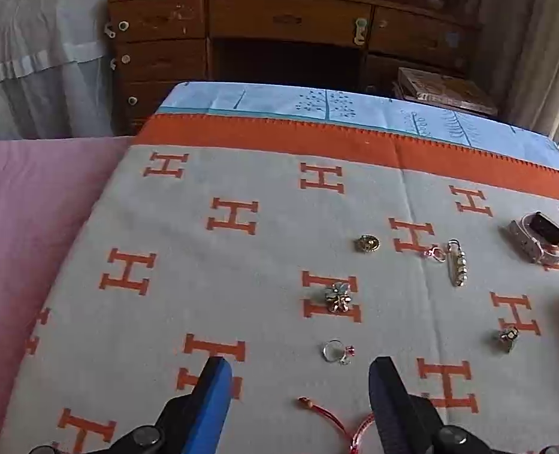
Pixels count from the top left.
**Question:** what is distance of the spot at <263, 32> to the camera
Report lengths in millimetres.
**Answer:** 1034 mm

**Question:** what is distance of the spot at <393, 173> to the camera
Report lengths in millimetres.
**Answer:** 407 mm

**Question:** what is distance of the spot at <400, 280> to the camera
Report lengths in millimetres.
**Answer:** 303 mm

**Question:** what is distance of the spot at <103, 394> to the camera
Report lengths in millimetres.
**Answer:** 225 mm

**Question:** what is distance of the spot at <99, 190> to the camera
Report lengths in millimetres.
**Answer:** 557 mm

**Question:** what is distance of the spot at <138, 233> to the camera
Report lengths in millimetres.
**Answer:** 331 mm

